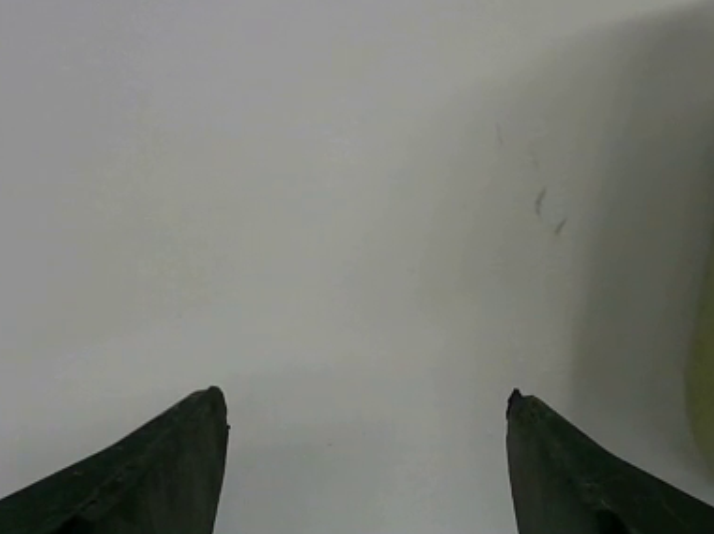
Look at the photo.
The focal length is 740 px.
Tell me the distance from the viewpoint to the spot at pixel column 143, row 193. Report lengths in m. -> ~0.40m
Tell me the distance from the viewpoint to the spot at pixel column 38, row 323. Report lengths in m. -> ~0.39m
Tell me the distance from the viewpoint to the spot at pixel column 47, row 386. Report lengths in m. -> ~0.39m
Tell me the distance from the viewpoint to the spot at pixel column 591, row 454. Report lengths in m. -> ~0.10m
Tell me the distance from the viewpoint to the spot at pixel column 581, row 459. Report lengths in m. -> ~0.10m
Tell me the distance from the viewpoint to the spot at pixel column 310, row 461. Report lengths in m. -> ~0.36m
What distance separates the spot at pixel column 38, row 323 from the spot at pixel column 581, row 459? Report lengths in m. -> ~0.35m
